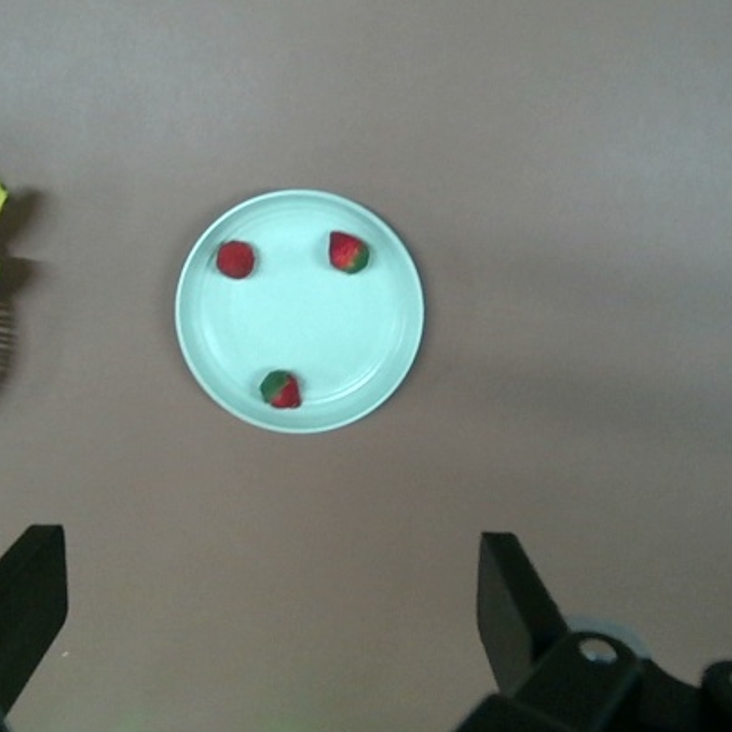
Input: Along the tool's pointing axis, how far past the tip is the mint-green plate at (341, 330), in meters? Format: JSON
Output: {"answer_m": 0.422}
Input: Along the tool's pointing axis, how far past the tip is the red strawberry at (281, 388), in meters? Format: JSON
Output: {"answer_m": 0.410}
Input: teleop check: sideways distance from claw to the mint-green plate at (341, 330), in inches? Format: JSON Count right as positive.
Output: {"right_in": 1.2}
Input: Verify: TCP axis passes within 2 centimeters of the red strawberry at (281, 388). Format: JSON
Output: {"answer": false}
